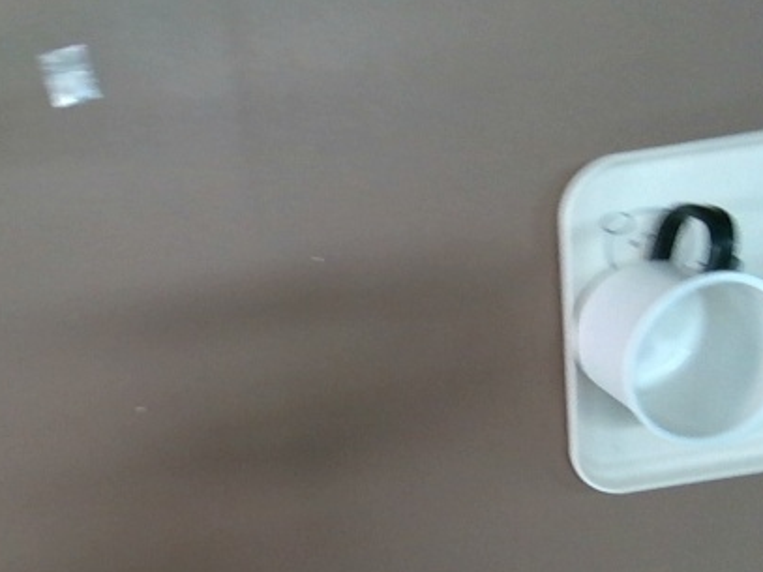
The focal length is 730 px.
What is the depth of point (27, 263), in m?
0.44
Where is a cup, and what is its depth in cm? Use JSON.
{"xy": [698, 351], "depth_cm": 46.5}
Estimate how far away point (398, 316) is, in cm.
45.4
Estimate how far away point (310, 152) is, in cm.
42.4
